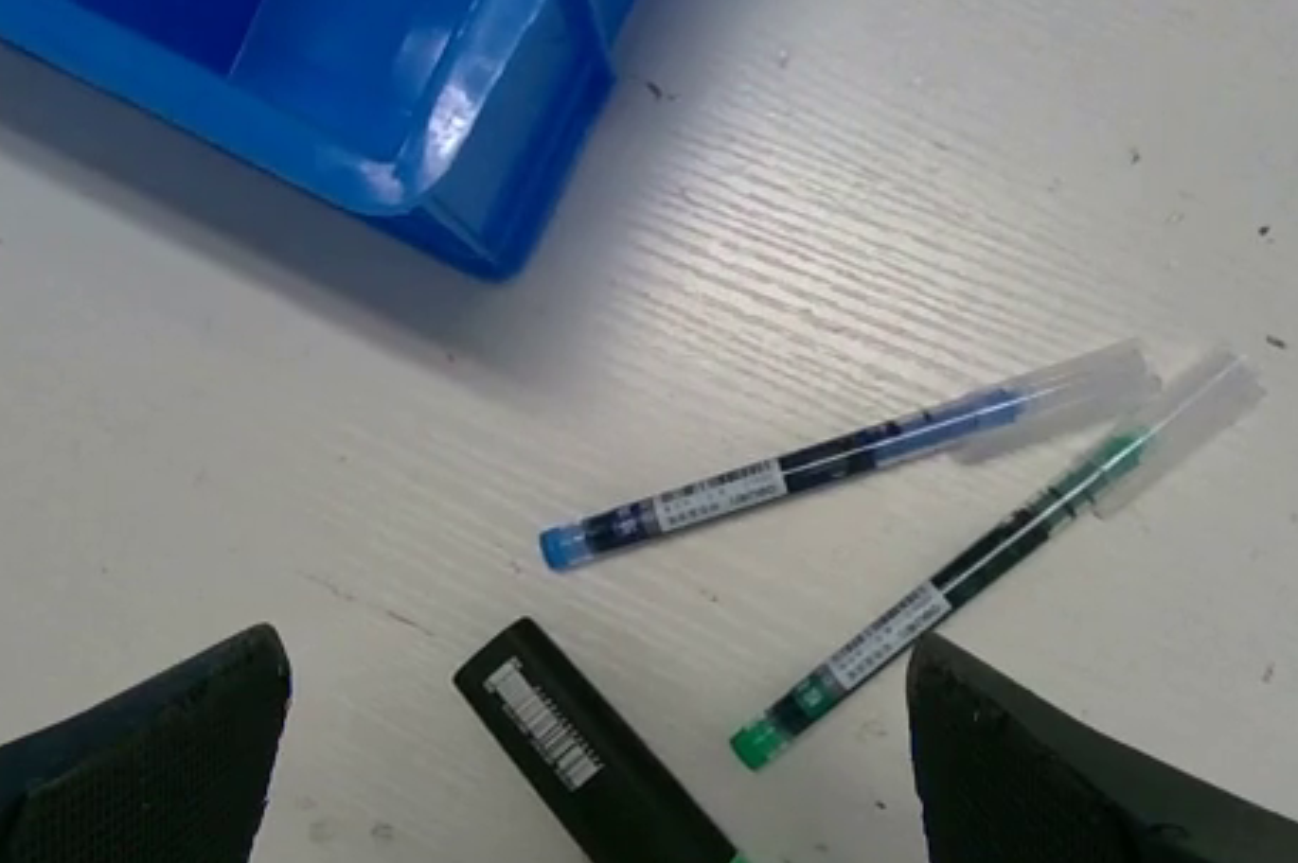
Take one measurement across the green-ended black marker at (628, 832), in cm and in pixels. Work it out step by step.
Real size ~ 2.6 cm
Edges: (593, 862), (680, 789)
Size in pixels = sqrt((680 - 593)**2 + (862 - 789)**2) = 114 px
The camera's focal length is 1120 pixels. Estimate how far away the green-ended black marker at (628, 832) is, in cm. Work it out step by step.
Distance from the camera = focal length * real size / size in pixels = 1120 * 2.6 / 114 = 25.5 cm
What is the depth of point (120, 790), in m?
0.10
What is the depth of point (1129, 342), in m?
0.25
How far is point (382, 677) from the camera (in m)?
0.27
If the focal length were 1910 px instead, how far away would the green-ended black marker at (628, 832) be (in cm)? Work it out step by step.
Distance from the camera = focal length * real size / size in pixels = 1910 * 2.6 / 114 = 43.6 cm
